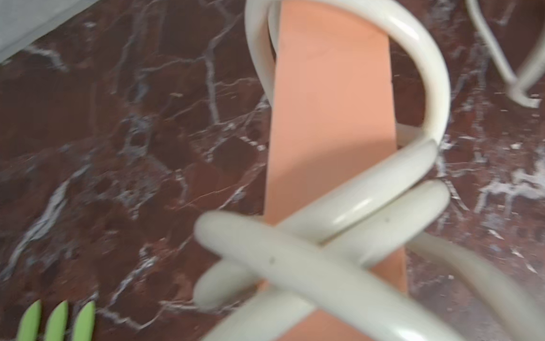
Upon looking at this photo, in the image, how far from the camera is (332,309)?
0.175 feet

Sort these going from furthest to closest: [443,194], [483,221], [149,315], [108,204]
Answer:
[108,204] > [149,315] > [483,221] > [443,194]

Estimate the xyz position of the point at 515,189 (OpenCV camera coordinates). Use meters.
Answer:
(0.239, 0.019, 0.279)

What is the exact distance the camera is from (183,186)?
1.170 feet

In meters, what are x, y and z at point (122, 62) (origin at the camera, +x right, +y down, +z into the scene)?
(-0.166, -0.117, 0.395)

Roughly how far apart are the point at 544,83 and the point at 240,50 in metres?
0.33

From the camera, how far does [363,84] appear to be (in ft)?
0.25

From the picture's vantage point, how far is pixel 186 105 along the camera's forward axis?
0.37 m

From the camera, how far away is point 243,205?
34.0 centimetres

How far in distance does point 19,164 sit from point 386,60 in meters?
0.44

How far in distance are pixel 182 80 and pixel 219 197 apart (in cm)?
13.1

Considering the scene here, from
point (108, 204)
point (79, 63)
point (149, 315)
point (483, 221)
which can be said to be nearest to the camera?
point (483, 221)

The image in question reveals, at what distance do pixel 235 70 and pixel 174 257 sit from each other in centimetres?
19.0

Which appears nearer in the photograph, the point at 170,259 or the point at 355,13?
the point at 355,13

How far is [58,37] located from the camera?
41.8cm

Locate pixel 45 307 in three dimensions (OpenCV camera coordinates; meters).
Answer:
(-0.209, 0.119, 0.370)

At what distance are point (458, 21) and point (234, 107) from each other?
0.874 feet

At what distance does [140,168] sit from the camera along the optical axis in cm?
37.0

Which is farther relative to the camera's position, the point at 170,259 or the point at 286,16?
the point at 170,259

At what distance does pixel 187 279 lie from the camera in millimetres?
342

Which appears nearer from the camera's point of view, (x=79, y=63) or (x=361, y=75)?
(x=361, y=75)

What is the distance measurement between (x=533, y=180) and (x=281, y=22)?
322mm

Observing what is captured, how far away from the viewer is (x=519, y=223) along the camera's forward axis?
0.903 ft
